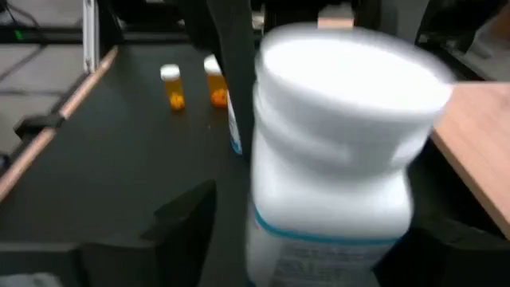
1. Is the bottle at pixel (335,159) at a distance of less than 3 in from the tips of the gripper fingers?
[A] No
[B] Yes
[B] Yes
